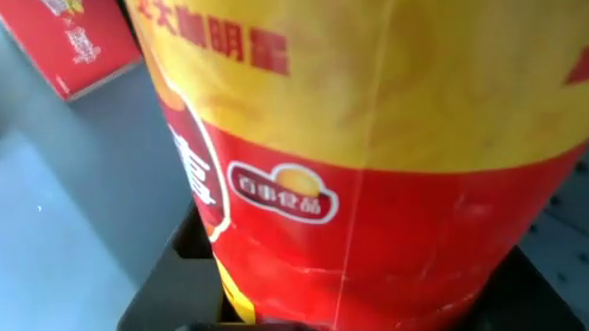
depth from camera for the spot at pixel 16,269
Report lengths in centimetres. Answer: Around 26.6 centimetres.
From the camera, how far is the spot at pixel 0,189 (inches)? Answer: It's roughly 12.5 inches from the lens.
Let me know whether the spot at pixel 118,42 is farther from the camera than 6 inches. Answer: Yep
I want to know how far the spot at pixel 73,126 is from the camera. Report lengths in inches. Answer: The camera is 14.1 inches from the spot at pixel 73,126.
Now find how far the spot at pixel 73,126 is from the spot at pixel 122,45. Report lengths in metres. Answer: I get 0.088 metres.
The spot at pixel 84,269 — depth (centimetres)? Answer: It's 25.9 centimetres away.
